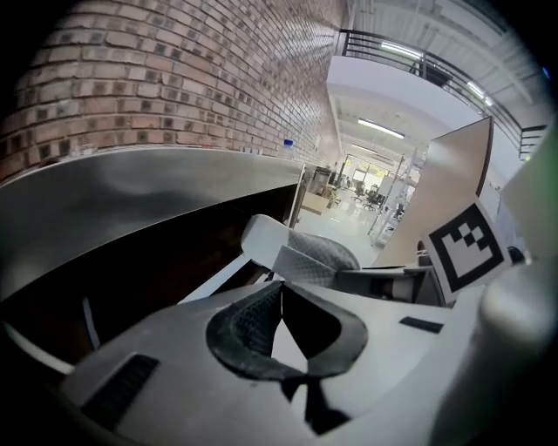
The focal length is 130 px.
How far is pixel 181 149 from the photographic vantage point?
0.348 feet

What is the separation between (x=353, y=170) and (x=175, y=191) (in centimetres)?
518.2

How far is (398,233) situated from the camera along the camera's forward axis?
124.8 centimetres

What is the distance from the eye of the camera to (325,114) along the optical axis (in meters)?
2.157

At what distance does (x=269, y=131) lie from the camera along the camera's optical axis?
1002 millimetres

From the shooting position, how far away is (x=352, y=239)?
2538 mm

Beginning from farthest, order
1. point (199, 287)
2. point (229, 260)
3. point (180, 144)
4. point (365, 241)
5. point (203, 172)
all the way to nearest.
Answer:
point (365, 241) → point (180, 144) → point (229, 260) → point (199, 287) → point (203, 172)

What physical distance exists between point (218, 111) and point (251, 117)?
285 mm

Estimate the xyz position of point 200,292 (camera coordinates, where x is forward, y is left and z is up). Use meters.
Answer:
(0.278, 0.200, -0.181)

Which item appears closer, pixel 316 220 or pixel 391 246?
pixel 391 246

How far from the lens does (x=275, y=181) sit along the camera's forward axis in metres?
0.327

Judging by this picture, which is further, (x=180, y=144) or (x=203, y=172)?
(x=180, y=144)

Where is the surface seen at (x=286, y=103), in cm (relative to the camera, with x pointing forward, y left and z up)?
(99.7, -5.7, 111.2)

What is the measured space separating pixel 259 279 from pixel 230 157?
67.0 cm

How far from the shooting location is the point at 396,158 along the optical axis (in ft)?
11.645

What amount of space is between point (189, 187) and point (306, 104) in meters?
1.921

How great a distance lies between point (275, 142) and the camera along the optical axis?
3.787 ft

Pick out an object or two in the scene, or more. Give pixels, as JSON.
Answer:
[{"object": "slipper", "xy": [303, 250]}]
